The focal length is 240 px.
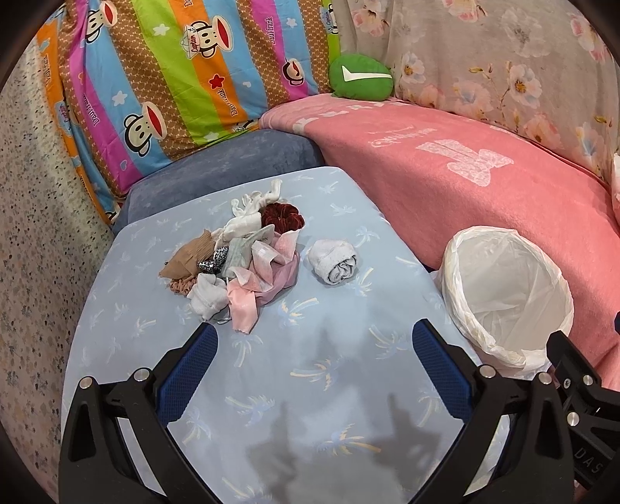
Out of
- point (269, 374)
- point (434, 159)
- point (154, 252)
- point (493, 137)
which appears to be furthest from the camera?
point (493, 137)

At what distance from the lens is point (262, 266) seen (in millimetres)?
292

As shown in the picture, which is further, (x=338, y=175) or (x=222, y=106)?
(x=222, y=106)

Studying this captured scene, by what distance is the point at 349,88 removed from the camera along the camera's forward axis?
1029mm

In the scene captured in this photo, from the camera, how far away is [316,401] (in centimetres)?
21.0

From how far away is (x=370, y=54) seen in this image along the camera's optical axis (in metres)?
0.95

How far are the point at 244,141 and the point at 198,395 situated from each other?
960 mm

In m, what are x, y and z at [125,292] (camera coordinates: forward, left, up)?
(0.349, 0.366, -0.073)

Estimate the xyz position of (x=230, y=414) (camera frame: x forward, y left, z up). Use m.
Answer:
(0.202, 0.091, -0.172)

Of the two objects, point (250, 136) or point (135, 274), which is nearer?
point (135, 274)

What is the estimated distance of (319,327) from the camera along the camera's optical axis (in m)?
0.27

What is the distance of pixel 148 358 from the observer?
25.4 centimetres

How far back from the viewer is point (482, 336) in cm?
20.8

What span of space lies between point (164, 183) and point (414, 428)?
3.006 feet

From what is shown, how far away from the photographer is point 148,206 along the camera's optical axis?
595 mm

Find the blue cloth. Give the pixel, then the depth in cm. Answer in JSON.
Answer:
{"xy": [310, 368], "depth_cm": 23.7}

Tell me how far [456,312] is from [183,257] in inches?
15.02

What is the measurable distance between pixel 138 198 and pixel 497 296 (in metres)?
1.08
